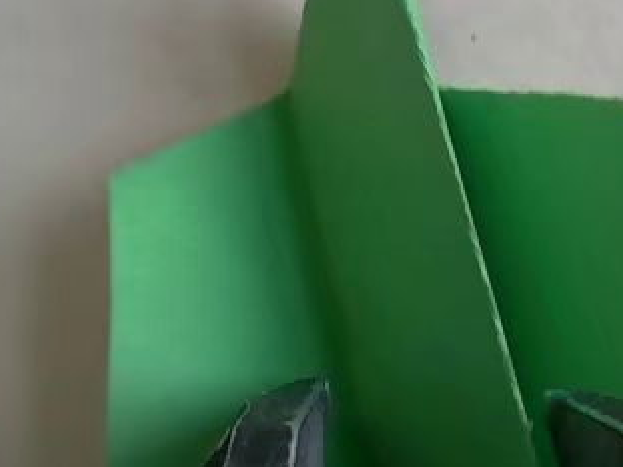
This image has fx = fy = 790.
Input: depth from camera for pixel 59,389
Measure in m.
Output: 0.116
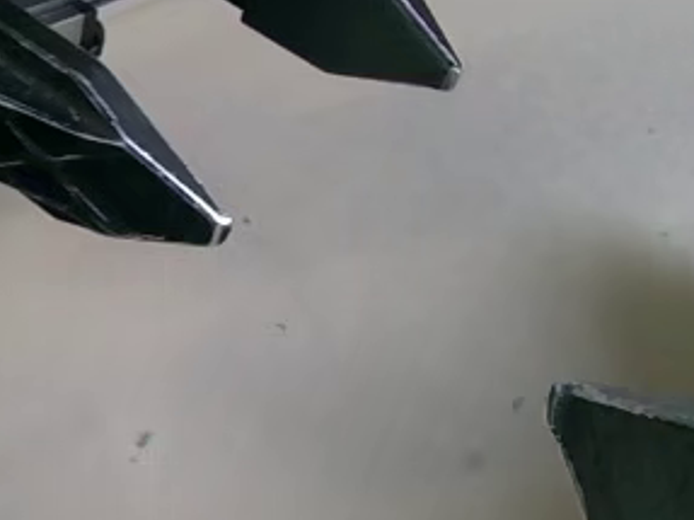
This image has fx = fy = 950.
Input: depth from camera for pixel 484,245
Measure in m.
Output: 0.233
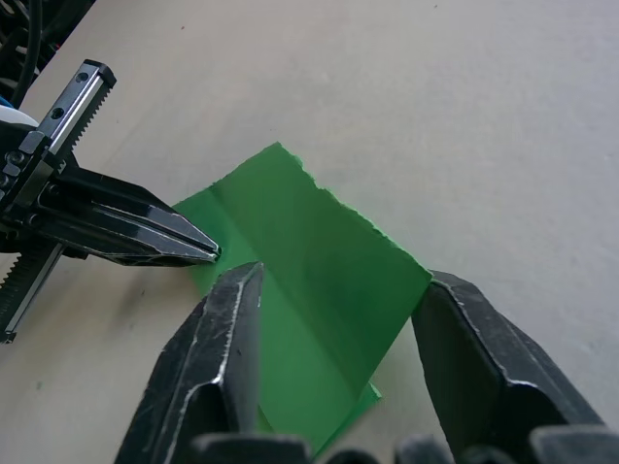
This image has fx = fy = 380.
Input: depth from camera for pixel 393,121
Measure in m.
Output: 0.147
